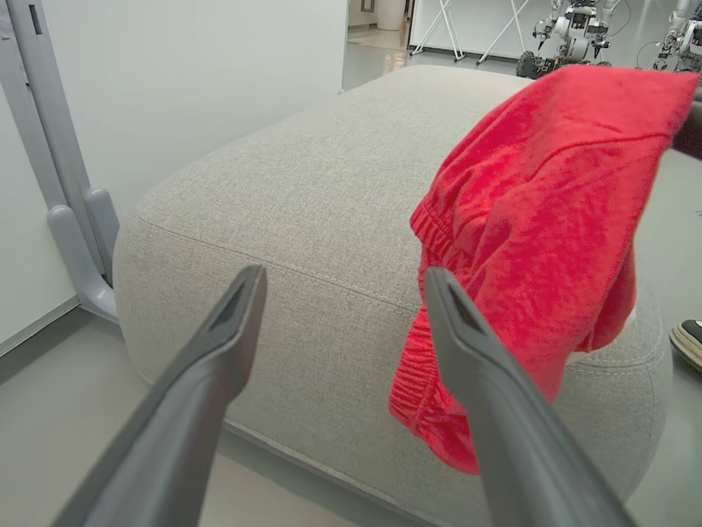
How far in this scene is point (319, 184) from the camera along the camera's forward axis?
16.02 inches

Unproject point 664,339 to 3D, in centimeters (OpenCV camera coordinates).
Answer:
(24.0, 5.8, 31.0)

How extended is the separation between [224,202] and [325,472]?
0.291 meters

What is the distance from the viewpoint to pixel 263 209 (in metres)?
0.376

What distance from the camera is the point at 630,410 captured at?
28.2 centimetres

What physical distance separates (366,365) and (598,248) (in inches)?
8.61

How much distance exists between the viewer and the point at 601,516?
0.176 feet

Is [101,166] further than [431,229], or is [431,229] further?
[101,166]

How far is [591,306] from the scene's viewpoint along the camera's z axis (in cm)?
12.4

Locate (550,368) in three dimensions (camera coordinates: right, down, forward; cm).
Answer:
(6.7, 3.5, 13.6)

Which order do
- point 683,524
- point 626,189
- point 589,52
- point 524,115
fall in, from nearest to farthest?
point 626,189
point 524,115
point 683,524
point 589,52

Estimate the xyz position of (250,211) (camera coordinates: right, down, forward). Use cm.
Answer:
(-9.5, -4.9, 37.4)

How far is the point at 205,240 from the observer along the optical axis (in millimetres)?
364

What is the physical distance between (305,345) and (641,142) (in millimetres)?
265

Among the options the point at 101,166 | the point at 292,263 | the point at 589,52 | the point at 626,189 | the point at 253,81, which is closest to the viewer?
the point at 626,189

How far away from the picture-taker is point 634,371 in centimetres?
28.5

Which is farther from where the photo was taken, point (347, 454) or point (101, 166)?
point (101, 166)

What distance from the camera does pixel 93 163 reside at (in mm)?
601

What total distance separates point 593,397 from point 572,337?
0.194 meters

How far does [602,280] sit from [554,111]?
6.5 centimetres

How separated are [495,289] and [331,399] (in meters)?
0.239

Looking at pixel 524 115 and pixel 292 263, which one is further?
pixel 292 263

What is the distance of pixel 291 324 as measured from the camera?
0.333 metres
